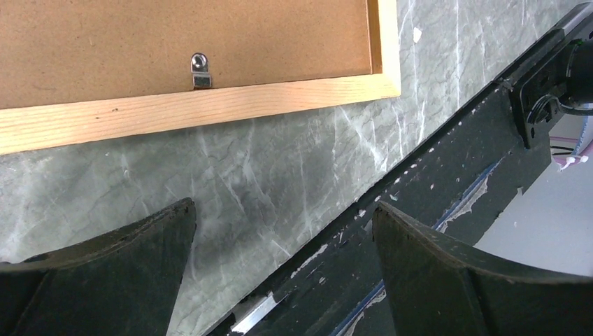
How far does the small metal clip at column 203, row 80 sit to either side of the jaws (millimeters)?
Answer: 36 mm to the left
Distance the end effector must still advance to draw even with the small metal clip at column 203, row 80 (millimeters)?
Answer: 37 mm
